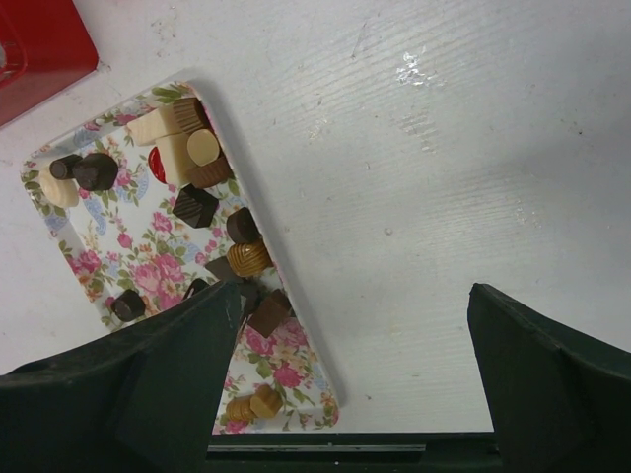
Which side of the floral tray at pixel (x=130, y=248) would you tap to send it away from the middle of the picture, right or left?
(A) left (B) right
(B)

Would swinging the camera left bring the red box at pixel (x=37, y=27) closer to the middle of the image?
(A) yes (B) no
(A)

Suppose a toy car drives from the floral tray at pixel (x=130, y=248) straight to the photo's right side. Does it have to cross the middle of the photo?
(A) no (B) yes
(B)

